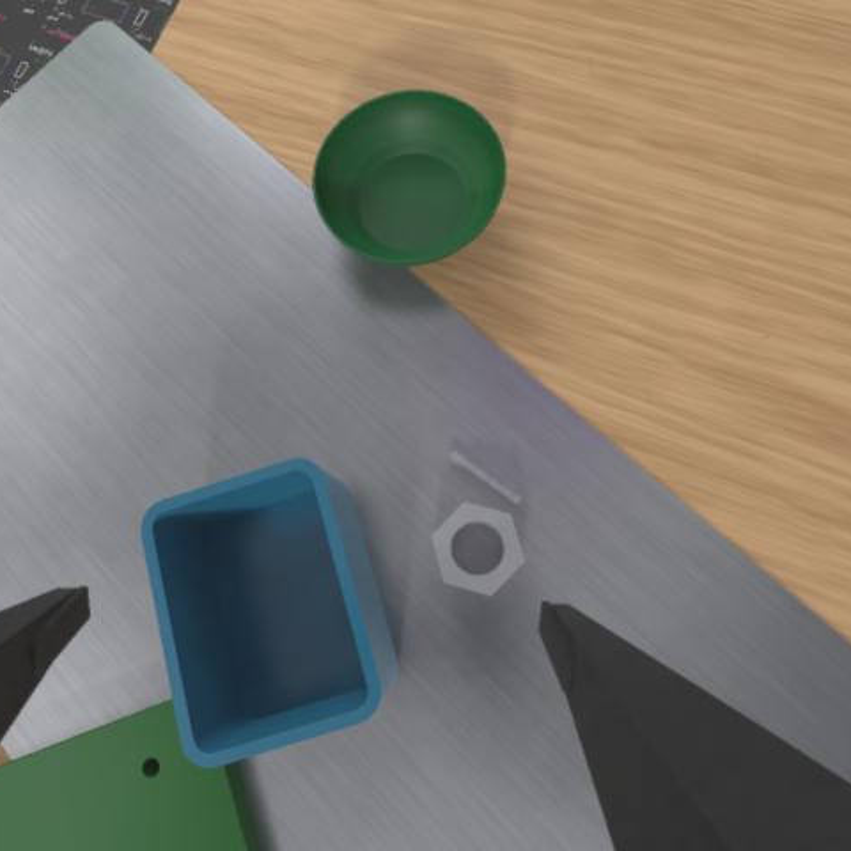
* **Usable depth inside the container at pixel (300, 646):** 4.7 centimetres
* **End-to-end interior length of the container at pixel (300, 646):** 8.1 centimetres
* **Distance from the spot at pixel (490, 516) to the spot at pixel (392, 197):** 15.4 centimetres
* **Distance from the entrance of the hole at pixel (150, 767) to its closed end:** 1.1 centimetres
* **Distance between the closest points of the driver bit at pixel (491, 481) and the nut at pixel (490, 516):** 0.5 centimetres
